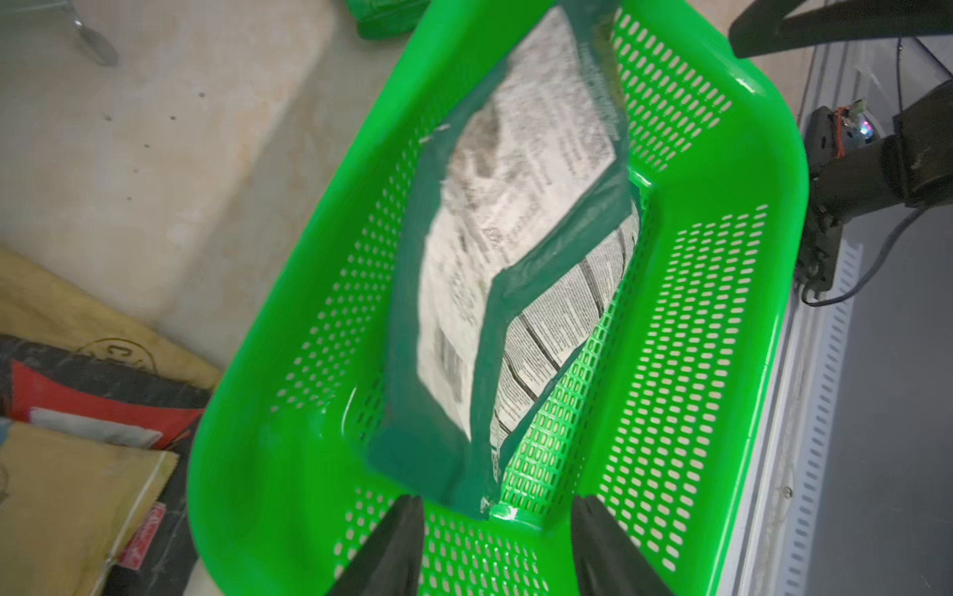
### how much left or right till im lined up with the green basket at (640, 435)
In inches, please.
right 4.4

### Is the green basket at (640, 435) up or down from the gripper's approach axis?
down

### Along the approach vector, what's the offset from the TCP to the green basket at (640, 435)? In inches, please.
4.7

